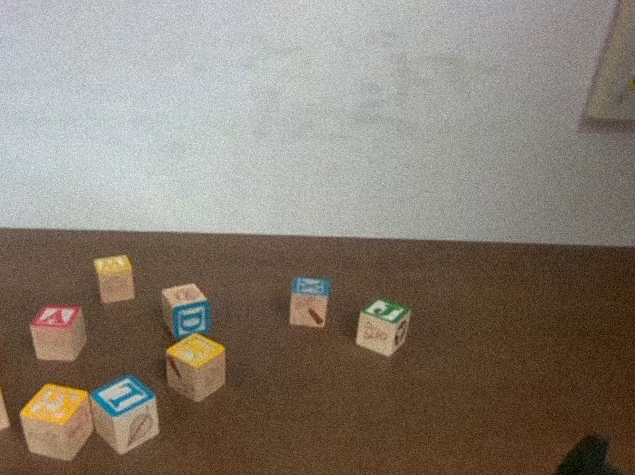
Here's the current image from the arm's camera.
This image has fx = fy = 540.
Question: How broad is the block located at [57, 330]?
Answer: ~3.9 cm

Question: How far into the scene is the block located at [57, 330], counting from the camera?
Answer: ~40.3 cm

